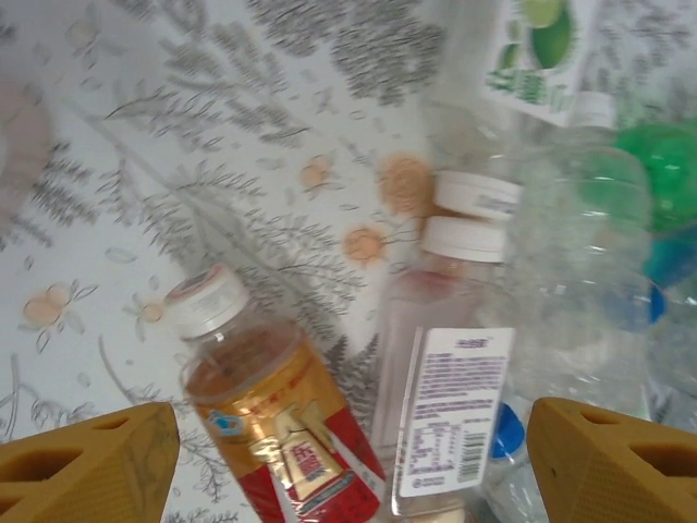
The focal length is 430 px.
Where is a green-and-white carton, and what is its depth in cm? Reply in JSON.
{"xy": [540, 44], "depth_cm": 19.0}
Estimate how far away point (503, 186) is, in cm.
19.8
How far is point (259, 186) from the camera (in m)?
0.201
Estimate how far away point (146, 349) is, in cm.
19.9
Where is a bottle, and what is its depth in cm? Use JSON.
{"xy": [449, 320], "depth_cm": 20.4}
